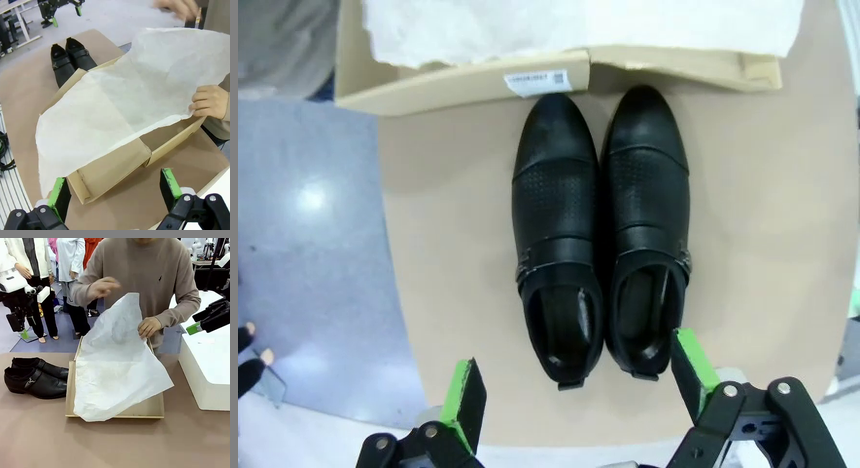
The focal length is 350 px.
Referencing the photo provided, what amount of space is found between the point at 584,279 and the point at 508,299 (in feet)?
0.448

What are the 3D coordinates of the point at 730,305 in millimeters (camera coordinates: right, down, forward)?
(207, 61, 376)

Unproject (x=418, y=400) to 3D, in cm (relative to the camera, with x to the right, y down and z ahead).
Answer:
(-62.6, 67.8, 143.8)

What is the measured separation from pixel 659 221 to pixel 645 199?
0.93 inches

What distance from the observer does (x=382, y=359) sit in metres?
1.414

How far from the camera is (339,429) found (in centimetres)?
153.8

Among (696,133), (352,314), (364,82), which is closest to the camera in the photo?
(364,82)

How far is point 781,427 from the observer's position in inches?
2.93

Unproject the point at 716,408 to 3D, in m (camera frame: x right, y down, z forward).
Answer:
(0.042, 0.040, 0.078)

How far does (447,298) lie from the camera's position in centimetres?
39.6

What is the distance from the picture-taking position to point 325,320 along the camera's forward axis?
139.9 cm

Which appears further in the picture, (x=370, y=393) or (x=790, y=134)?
(x=370, y=393)

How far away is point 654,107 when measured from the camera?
0.305 m

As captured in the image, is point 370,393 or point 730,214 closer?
point 730,214

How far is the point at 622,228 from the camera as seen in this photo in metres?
0.297

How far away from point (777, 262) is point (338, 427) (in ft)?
7.019

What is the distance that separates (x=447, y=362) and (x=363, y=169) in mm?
1119

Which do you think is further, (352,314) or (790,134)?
(352,314)

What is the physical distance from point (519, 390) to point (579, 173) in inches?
10.89

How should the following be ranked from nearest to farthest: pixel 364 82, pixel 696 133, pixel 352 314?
1. pixel 364 82
2. pixel 696 133
3. pixel 352 314

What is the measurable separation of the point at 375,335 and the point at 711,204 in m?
1.477

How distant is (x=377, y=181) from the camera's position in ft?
4.016

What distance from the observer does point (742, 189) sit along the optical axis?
0.345 m
